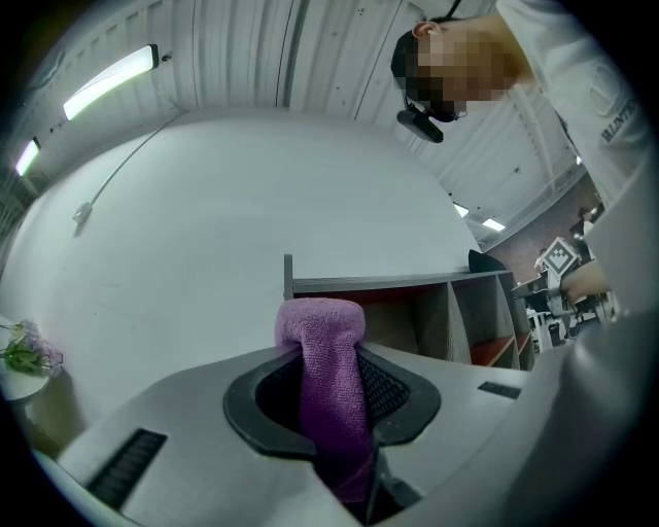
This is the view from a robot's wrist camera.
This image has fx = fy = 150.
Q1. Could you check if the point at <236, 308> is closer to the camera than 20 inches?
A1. Yes

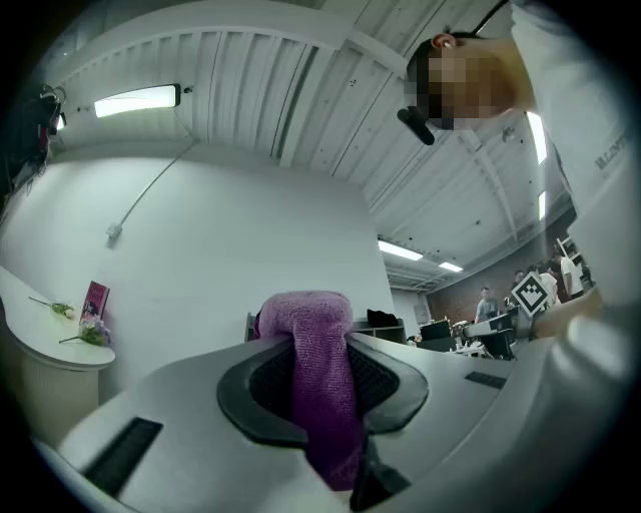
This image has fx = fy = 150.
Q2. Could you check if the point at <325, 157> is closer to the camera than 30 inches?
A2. No

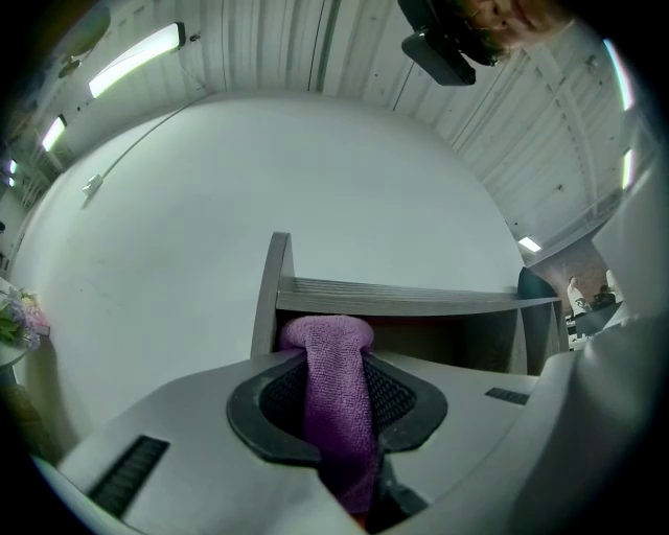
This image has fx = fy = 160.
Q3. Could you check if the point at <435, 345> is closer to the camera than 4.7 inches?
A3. No

